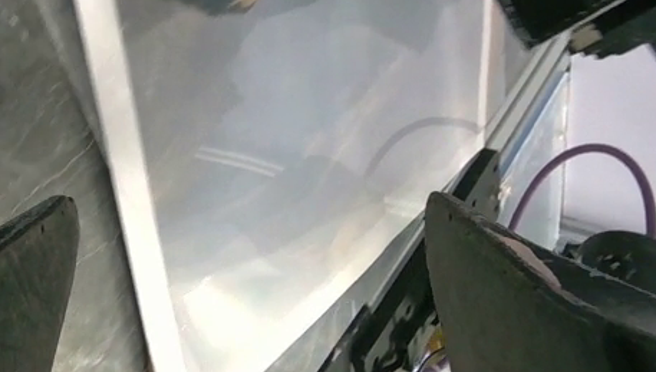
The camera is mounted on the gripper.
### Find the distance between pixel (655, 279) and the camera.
353 mm.

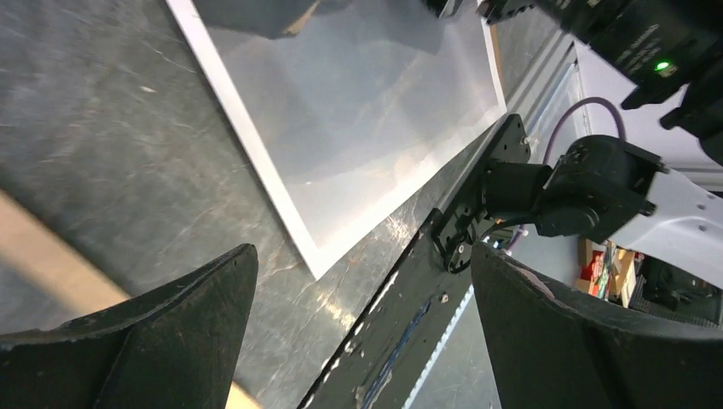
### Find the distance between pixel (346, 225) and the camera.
288 mm.

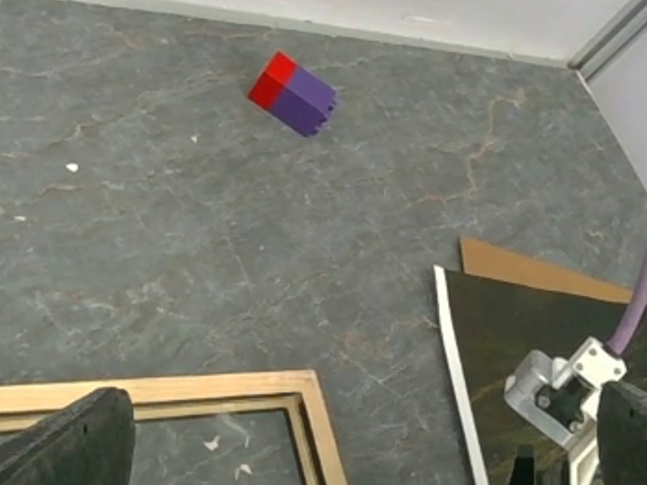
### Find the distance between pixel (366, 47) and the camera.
767 mm.

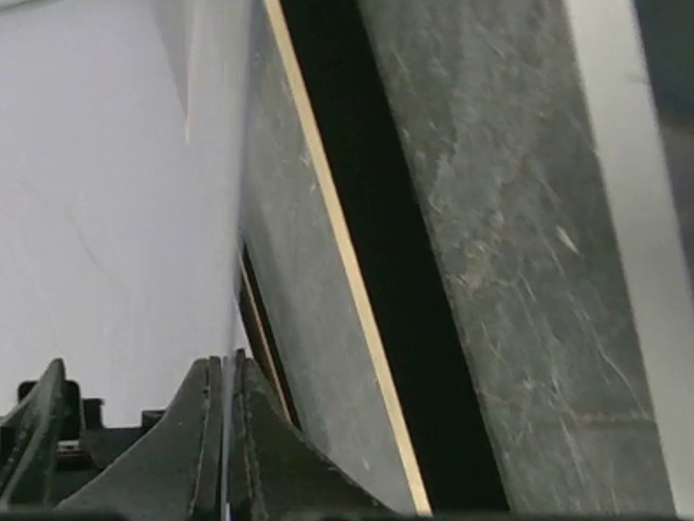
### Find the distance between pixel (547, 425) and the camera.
169 mm.

